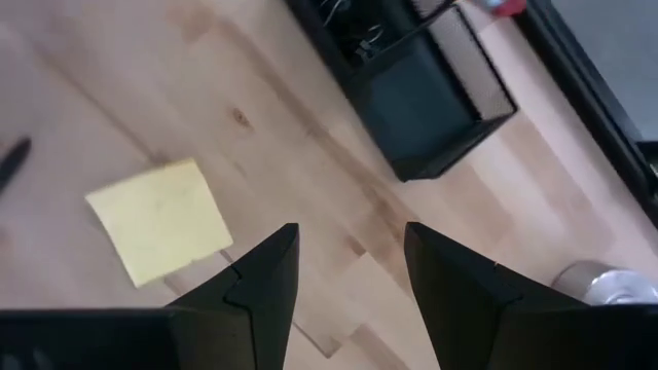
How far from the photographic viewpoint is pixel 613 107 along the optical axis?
34.1cm

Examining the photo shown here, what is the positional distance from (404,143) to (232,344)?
269mm

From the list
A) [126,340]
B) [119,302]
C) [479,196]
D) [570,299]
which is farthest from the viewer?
[479,196]

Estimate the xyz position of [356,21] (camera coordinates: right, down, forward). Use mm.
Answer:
(23, -133, 274)

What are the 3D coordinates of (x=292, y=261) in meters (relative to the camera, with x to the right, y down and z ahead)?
(-0.009, 0.020, 0.086)

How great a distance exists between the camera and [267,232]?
272mm

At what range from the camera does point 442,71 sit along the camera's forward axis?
12.21 inches

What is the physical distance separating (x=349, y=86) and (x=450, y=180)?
0.131 meters

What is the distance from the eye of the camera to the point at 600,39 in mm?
354

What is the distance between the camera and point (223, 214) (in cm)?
26.4

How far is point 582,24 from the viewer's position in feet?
1.139

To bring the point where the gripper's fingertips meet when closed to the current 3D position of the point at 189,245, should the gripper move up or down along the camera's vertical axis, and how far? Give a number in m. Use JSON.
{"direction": "down", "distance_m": 0.030}

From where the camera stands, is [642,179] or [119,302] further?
[642,179]

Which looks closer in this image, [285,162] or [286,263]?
[286,263]

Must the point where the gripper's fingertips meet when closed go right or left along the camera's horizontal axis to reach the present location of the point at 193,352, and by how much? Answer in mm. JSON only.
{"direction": "left", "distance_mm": 25}

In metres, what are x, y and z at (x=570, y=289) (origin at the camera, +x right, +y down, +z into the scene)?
(0.234, 0.104, 0.321)

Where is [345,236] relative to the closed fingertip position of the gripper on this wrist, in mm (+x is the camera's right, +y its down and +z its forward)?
(5, 28, 178)

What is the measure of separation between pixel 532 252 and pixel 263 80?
302 millimetres

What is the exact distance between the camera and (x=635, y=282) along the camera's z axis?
30.8 cm

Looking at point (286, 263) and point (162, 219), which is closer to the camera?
point (286, 263)

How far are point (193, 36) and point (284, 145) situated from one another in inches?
4.33

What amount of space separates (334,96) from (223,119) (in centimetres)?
9.5

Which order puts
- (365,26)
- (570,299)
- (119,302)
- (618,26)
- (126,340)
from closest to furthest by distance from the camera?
(126,340) → (570,299) → (119,302) → (365,26) → (618,26)

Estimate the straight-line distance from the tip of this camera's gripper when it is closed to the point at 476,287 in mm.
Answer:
46

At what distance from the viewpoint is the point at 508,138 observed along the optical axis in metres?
0.331

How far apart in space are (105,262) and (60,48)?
0.158m

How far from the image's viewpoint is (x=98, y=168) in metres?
0.243
